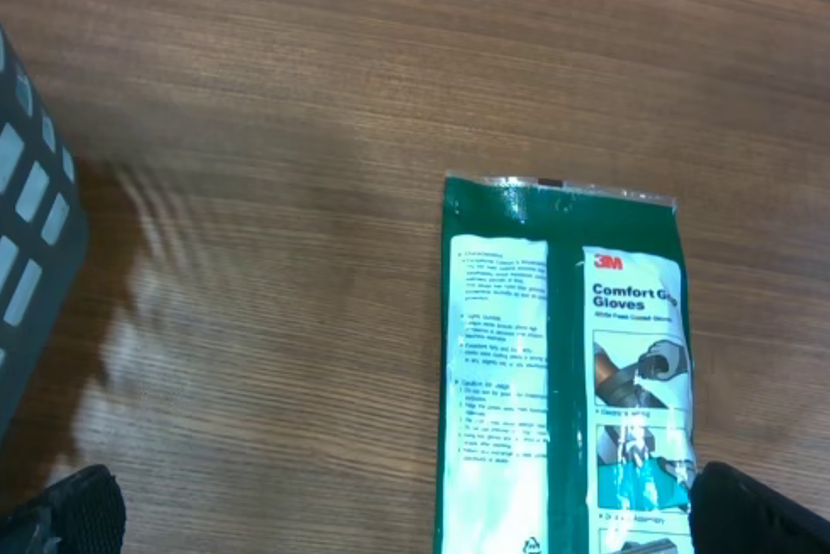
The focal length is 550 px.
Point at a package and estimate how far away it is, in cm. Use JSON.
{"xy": [566, 478], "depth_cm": 25.6}
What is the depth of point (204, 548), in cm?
24.3
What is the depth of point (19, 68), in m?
0.19
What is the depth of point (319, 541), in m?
0.25
